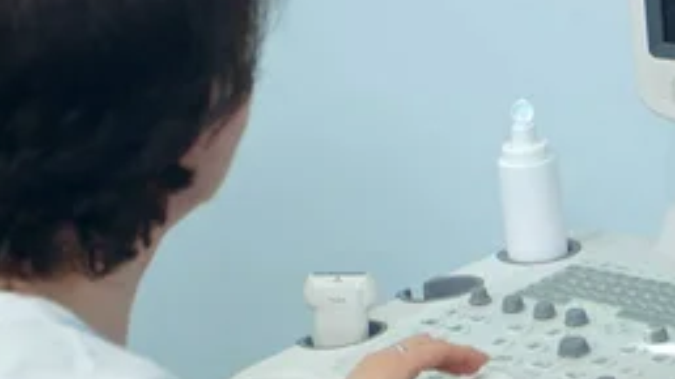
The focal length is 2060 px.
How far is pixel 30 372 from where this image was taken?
3.45 feet

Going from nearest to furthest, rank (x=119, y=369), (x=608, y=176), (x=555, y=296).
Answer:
(x=119, y=369)
(x=555, y=296)
(x=608, y=176)

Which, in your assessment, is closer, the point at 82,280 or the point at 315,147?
the point at 82,280

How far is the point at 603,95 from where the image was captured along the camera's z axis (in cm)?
205

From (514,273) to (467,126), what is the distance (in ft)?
1.89

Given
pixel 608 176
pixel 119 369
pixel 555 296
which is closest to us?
pixel 119 369

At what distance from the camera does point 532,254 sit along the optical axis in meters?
1.64

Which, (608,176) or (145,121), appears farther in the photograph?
(608,176)

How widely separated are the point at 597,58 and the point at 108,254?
992 millimetres

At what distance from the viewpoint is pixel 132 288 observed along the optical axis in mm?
1207

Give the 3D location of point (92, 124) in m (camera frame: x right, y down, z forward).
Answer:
(-0.13, -0.03, 1.09)

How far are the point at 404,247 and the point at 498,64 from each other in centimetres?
26

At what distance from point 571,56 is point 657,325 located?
64 centimetres

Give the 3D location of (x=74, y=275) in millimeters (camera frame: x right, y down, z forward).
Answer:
(-145, 47, 1157)

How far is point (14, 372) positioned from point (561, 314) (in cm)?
56

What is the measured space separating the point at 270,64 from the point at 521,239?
798 millimetres

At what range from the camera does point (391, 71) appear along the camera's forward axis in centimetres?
225

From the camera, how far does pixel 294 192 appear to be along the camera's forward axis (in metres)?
2.40

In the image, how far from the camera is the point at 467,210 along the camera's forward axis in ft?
7.23

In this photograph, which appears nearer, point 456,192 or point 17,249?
point 17,249

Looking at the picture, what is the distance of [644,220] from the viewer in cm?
204

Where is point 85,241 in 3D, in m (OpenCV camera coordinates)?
(-0.14, 0.03, 1.13)

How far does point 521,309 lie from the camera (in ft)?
4.98
